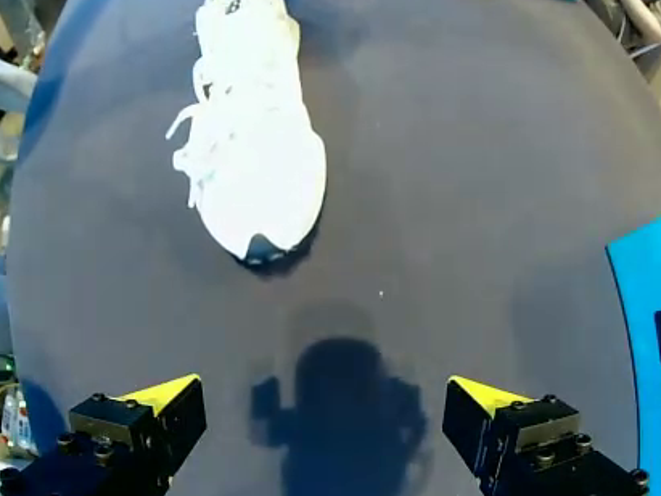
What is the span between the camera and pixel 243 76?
0.23 meters

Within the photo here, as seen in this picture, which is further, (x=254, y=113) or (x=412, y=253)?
(x=412, y=253)

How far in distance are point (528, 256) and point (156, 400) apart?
0.950ft

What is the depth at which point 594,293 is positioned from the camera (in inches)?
9.88

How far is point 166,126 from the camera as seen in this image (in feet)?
0.98

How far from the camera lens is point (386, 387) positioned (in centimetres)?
23.9

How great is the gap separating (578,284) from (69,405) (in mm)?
500

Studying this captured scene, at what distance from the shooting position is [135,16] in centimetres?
35.5

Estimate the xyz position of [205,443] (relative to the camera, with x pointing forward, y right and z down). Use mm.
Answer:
(227, -101, 157)

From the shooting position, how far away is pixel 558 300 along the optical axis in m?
0.25

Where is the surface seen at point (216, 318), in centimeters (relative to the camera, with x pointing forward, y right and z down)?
(25.3, -9.0, 5.5)

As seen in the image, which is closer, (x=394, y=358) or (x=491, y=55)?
(x=394, y=358)

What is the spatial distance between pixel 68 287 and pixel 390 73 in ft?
1.27

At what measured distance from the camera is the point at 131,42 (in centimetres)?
33.8

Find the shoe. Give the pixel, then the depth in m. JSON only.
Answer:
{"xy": [250, 129], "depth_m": 0.224}

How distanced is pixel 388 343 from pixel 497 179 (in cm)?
17.7

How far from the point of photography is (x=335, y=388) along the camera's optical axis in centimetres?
23.9

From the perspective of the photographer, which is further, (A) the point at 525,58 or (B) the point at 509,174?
(A) the point at 525,58
